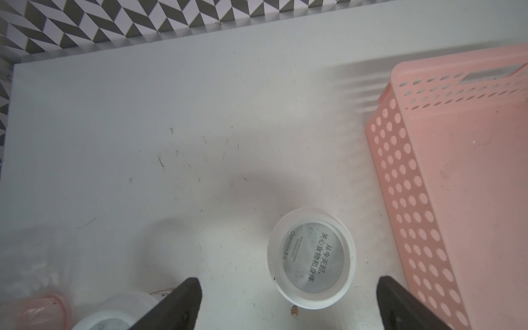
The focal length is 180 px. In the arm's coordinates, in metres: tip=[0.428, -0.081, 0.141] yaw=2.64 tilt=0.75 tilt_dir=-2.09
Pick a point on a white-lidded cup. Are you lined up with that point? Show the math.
White-lidded cup: at (311, 257)
Spot straight below the gripper: (277, 263)
Error right in the picture ≈ 0.028 m
Error up in the picture ≈ 0.004 m
Picture right, in the arm's axes = (cos(yaw), sin(yaw)) = (cos(2.64), sin(2.64)) = (-0.877, 0.481)
Picture up, in the arm's axes = (-sin(yaw), cos(yaw)) = (-0.481, -0.877)
Move = error right × picture right + error up × picture up = 0.028 × (-0.877, 0.481) + 0.004 × (-0.481, -0.877) = (-0.026, 0.010) m
Target = tip + move = (0.428, -0.081) + (-0.026, 0.010) = (0.402, -0.071) m
Length of the move = √((-0.026)² + 0.010²) = 0.028 m
Lined up (within 0.02 m)? 0.028 ≥ 0.02, so no
